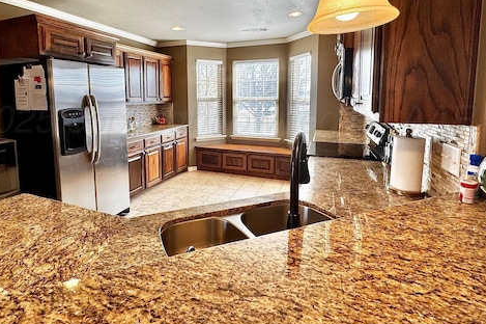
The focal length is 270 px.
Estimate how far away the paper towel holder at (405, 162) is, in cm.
149.5
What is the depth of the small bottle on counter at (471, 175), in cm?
103.6
